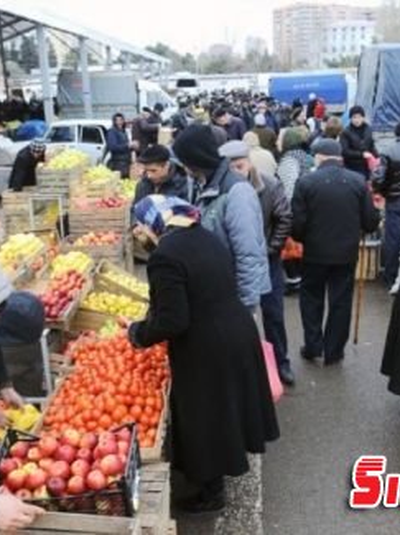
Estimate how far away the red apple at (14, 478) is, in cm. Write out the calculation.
Endpoints: (15, 468), (15, 492)
Actual size ≈ 9.6 cm
Size in pixels = 492 − 468 = 24 px
Focal length ≈ 660 px
Distance = focal length × actual size / size in pixels = 660 × 9.6 / 24 = 264.0 cm
